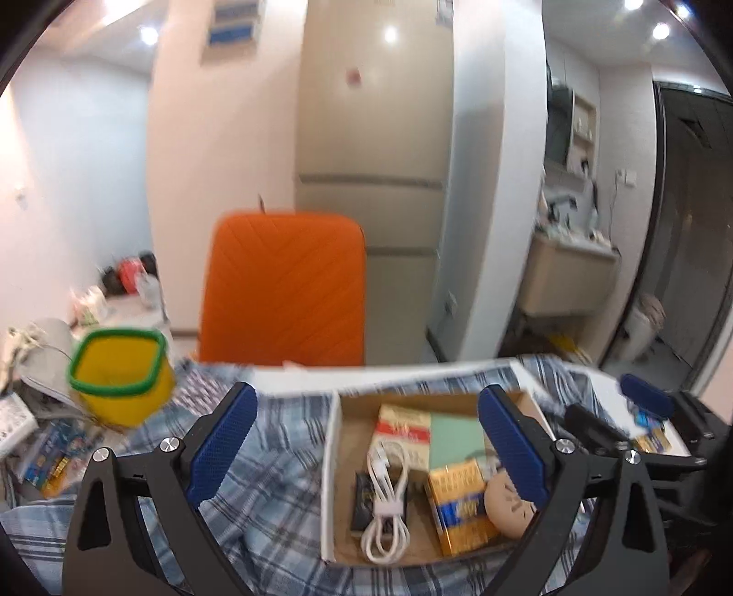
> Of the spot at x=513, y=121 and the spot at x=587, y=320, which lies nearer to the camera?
the spot at x=513, y=121
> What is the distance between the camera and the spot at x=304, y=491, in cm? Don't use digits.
twenty-three centimetres
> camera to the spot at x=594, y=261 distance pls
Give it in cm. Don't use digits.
one hundred nineteen centimetres
